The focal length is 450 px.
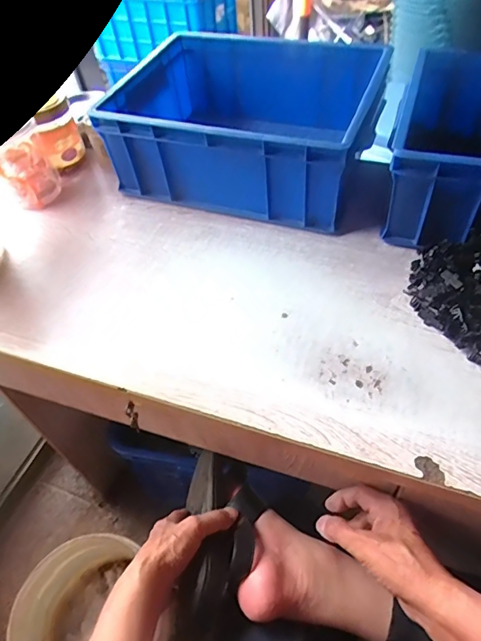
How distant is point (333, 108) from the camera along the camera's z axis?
715 mm

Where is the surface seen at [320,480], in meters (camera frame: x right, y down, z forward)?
(0.092, 0.183, 0.518)

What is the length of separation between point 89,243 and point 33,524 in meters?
0.874

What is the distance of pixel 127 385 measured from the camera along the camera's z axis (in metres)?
0.463

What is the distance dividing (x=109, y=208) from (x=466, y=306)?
0.489 meters

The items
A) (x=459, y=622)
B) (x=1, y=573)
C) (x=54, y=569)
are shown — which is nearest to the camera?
(x=459, y=622)

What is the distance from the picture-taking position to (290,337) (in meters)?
0.486

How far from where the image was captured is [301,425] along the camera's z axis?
1.376 feet

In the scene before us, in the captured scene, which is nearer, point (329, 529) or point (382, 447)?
point (382, 447)

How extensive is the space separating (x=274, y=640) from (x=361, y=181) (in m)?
0.610

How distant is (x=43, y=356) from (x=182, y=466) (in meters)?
0.481

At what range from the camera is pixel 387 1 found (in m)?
1.697

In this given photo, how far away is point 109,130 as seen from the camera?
22.85 inches

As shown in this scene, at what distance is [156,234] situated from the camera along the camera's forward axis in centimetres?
61.5

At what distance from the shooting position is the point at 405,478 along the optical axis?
15.25 inches

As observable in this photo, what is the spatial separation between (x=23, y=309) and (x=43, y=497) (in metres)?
0.817

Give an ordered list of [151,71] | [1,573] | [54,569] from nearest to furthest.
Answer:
1. [151,71]
2. [54,569]
3. [1,573]

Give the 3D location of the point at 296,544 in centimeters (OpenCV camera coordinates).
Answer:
(6.1, 24.6, 49.4)

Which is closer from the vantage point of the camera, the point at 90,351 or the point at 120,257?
the point at 90,351

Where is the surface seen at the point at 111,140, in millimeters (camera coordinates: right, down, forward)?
(-174, -243, 610)

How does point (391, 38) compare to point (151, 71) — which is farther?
point (391, 38)

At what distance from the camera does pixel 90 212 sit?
2.159ft

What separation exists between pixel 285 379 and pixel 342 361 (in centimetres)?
6.2
